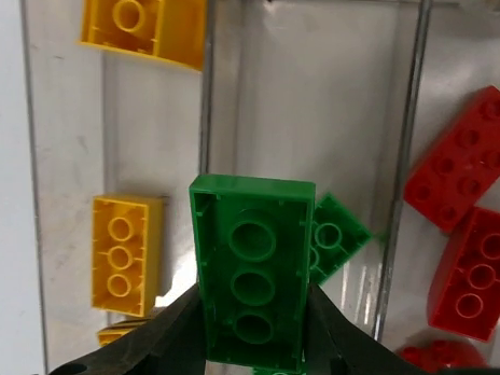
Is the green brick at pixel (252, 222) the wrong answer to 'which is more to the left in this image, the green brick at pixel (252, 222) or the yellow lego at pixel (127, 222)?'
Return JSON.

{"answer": "yes"}

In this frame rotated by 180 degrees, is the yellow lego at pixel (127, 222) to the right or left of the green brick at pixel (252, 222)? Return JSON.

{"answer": "right"}

